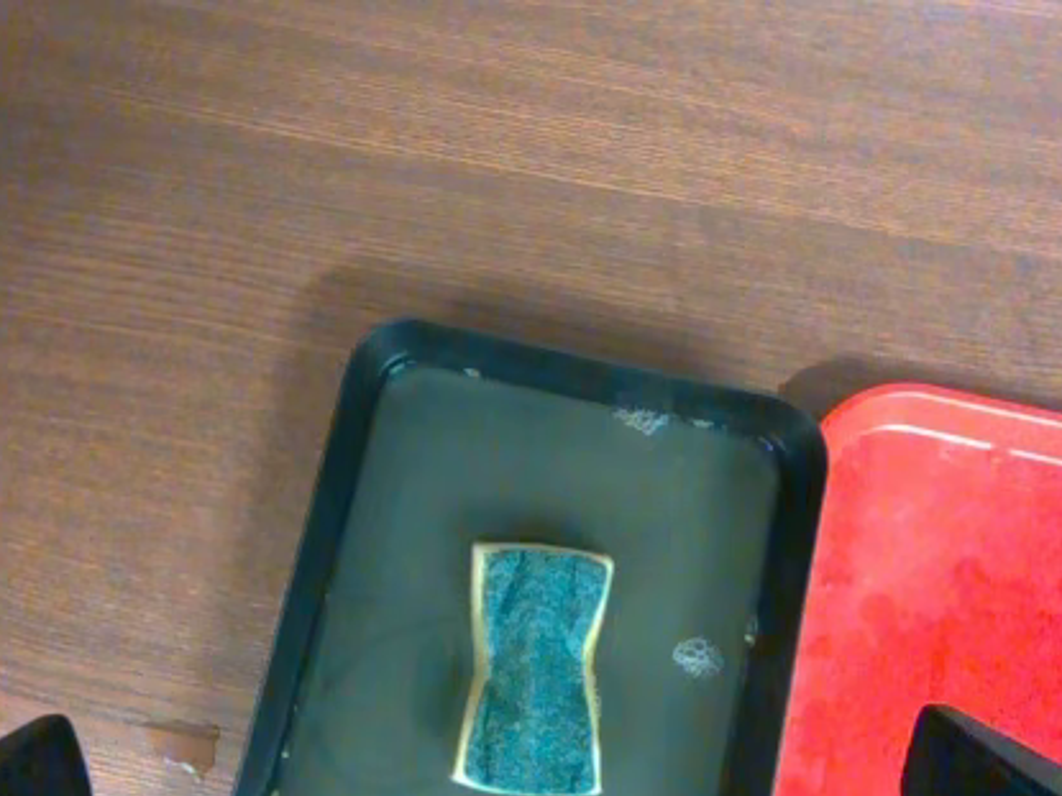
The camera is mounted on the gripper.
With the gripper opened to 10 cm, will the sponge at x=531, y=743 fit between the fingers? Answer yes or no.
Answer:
yes
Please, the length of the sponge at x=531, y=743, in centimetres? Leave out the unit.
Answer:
9.2
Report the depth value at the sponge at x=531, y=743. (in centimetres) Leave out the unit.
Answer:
30.6
